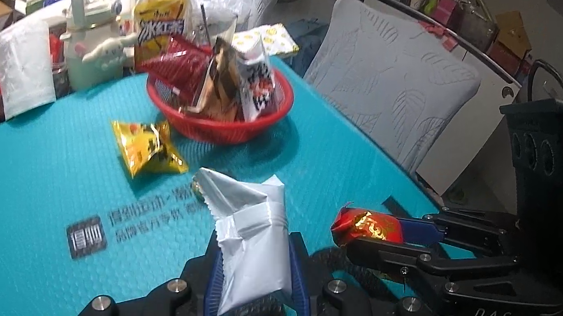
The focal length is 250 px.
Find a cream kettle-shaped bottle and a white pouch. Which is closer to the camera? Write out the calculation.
Cream kettle-shaped bottle: pixel (94, 54), depth ≈ 26.6 cm
White pouch: pixel (249, 215), depth ≈ 10.3 cm
Depths: 10.3 < 26.6
Closer to the camera: white pouch
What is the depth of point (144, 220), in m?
0.212
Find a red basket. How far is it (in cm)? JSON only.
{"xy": [204, 130], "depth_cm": 25.5}
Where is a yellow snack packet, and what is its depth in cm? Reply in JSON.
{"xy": [147, 147], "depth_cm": 23.4}
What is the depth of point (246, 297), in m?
0.086
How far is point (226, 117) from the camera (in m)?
0.266
